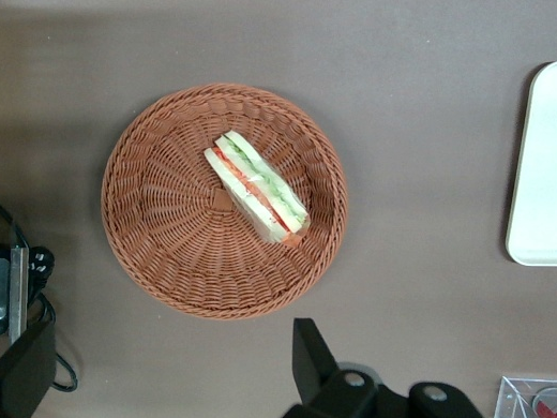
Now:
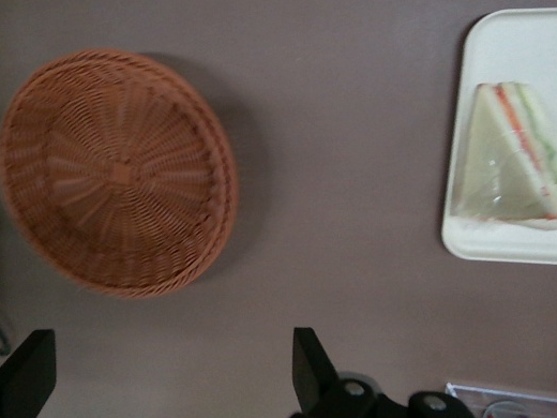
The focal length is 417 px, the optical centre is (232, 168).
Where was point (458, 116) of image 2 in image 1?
[523, 145]
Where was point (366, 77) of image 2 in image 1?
[449, 112]
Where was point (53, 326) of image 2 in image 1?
[126, 355]
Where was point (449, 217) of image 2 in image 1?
[512, 231]
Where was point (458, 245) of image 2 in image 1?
[520, 254]
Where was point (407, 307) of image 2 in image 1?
[472, 310]
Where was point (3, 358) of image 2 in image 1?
[66, 394]
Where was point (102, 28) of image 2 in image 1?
[209, 62]
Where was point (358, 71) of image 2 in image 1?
[442, 107]
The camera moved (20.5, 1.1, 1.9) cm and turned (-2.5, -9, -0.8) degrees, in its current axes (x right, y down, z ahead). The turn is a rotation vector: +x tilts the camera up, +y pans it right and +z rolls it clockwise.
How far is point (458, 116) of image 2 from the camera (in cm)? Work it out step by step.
In image 1: (523, 145)
Lens distortion: small
With the camera's turn undone = (523, 145) rotated by (2.5, 9, 0.8) degrees = (635, 127)
Disparity in x = 635 - 458 = 177 px
Pixels from centre = 635 - 232 = 403 px
Depth = (focal length * move right - pixels from centre * move ahead) / disparity = (417 * 20.5 - 403 * 1.9) / 177 = (8548.5 - 765.7) / 177 = 7782.8 / 177 = 44.0 cm
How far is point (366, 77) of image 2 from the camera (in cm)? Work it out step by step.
In image 1: (449, 112)
Lens distortion: small
With the camera's turn undone = (449, 112) rotated by (2.5, 9, 0.8) degrees = (544, 90)
Disparity in x = 544 - 366 = 178 px
Pixels from centre = 544 - 232 = 312 px
Depth = (focal length * move right - pixels from centre * move ahead) / disparity = (417 * 20.5 - 312 * 1.9) / 178 = (8548.5 - 592.8) / 178 = 7955.7 / 178 = 44.7 cm
